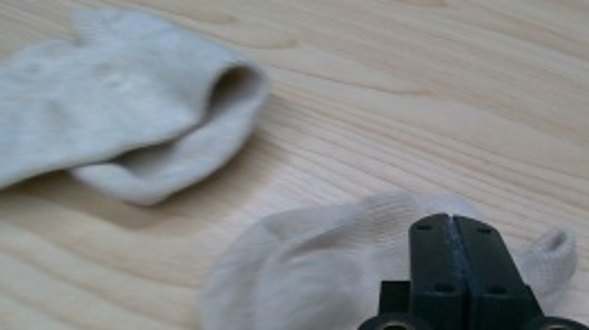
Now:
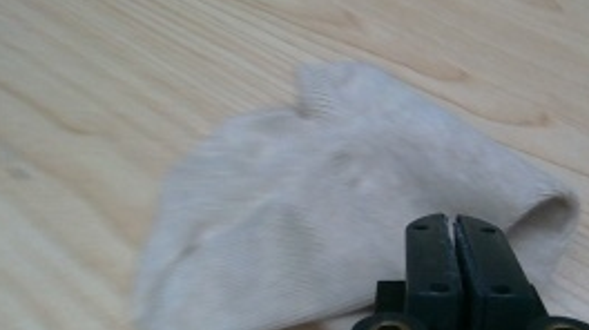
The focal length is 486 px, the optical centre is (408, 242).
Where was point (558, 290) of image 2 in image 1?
[286, 151]
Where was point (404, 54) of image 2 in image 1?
[185, 8]
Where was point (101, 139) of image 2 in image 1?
out of view
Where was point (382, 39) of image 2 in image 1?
out of view
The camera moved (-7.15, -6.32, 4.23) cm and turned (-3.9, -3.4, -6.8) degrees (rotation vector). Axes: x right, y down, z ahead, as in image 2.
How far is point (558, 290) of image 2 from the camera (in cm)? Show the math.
Same point in image 1: (286, 151)
Lens distortion: small
Without the rotation = (286, 151) rotated by (3.9, 3.4, 6.8) degrees = (328, 105)
Disparity in x = 328 − 558 = -230 px
Pixels from centre = 328 − 408 = -80 px
Depth = (focal length × move right − pixels from centre × move ahead) ÷ disparity = (486 × (-7.15) − (-80) × 4.23) ÷ (-230) = (-3474.9 − (-338.4)) ÷ (-230) = -3136.5 ÷ (-230) = 13.6 cm
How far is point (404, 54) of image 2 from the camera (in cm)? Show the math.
Same point in image 1: (185, 8)
Lens distortion: small
Without the rotation = (185, 8) rotated by (3.9, 3.4, 6.8) degrees = (243, -52)
Disparity in x = 243 − 404 = -161 px
Pixels from centre = 243 − 408 = -165 px
Depth = (focal length × move right − pixels from centre × move ahead) ÷ disparity = (486 × (-7.15) − (-165) × 4.23) ÷ (-161) = (-3474.9 − (-697.95)) ÷ (-161) = -2776.95 ÷ (-161) = 17.2 cm
